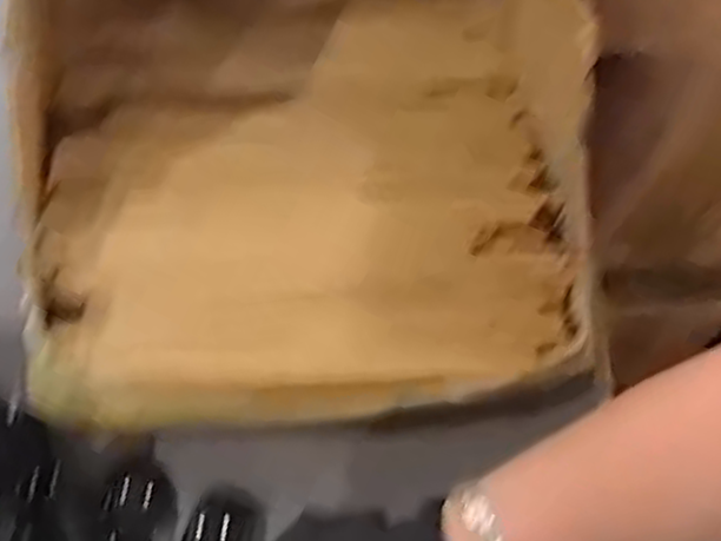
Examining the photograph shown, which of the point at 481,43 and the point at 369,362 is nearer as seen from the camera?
the point at 369,362

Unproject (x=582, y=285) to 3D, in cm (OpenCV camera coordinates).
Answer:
(12.4, 0.9, 51.7)

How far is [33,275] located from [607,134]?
446 mm

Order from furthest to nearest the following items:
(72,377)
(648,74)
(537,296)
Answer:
(648,74) → (537,296) → (72,377)

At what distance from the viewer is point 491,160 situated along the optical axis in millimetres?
560

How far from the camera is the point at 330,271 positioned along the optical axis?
0.503 metres

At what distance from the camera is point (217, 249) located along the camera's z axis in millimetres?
493

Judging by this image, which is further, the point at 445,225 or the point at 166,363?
the point at 445,225

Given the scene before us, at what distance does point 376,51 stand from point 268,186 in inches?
7.17

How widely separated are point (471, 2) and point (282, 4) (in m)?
0.140

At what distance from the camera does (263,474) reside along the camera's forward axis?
1.595ft

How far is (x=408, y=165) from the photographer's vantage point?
1.776ft

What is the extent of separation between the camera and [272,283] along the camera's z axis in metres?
0.493

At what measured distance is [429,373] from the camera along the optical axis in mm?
484

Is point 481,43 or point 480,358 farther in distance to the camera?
point 481,43

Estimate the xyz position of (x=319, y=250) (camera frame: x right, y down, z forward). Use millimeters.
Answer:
(-23, -11, 507)

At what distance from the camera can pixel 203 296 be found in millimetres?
481

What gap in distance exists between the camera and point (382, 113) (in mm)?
564

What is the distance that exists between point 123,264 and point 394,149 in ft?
0.572

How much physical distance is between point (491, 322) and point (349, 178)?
0.116 meters

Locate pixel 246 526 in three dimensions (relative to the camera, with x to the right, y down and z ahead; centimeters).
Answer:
(-6.2, 13.8, 48.3)

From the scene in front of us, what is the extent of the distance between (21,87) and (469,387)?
0.938 feet

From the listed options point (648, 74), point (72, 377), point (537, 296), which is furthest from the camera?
point (648, 74)
